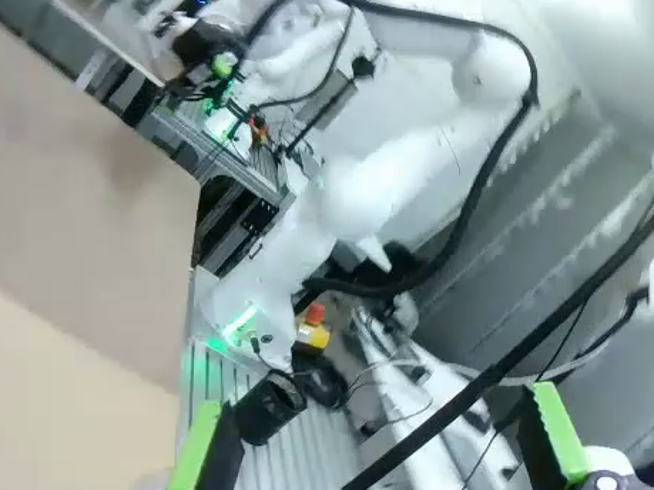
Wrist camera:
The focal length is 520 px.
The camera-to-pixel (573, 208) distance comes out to 359.6 centimeters.
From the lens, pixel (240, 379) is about 86.7 centimeters away.
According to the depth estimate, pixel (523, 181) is 399.0 centimeters from the camera.
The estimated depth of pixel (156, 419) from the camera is 45.1 centimeters.
